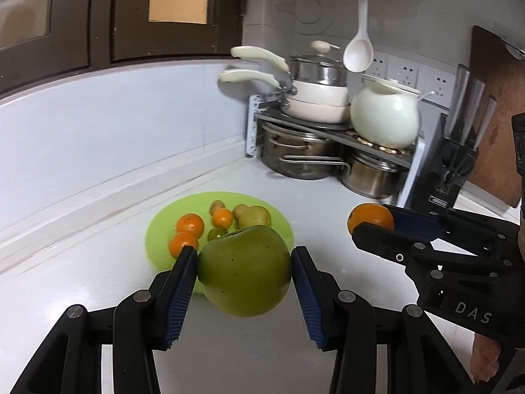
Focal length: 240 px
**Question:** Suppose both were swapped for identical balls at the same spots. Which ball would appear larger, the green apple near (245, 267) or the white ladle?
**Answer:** The green apple.

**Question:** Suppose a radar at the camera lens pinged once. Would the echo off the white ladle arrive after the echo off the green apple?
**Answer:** Yes.

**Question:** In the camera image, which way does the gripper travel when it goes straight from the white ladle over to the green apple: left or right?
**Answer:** Left.

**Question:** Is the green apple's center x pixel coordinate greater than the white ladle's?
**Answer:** No.

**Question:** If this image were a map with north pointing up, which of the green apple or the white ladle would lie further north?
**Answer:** The white ladle.

